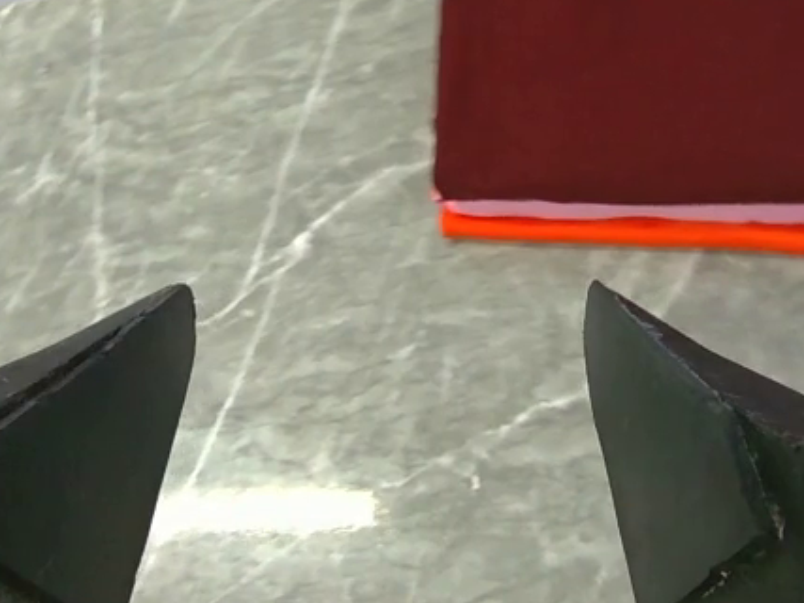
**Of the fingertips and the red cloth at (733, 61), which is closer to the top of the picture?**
The red cloth at (733, 61)

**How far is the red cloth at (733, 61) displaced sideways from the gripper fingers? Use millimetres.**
Right: 184 mm

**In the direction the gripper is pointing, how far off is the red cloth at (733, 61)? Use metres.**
0.251 m

